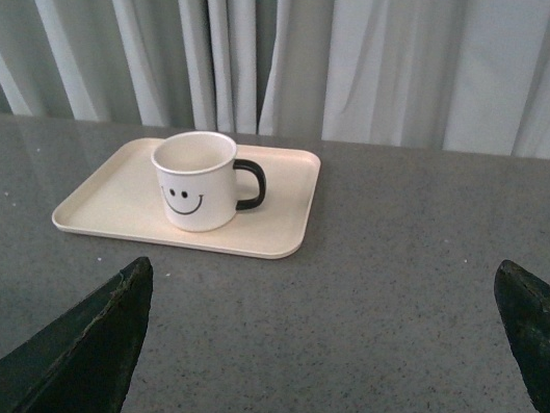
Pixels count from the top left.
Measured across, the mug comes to 11.1 cm.
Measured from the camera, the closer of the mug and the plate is the mug.
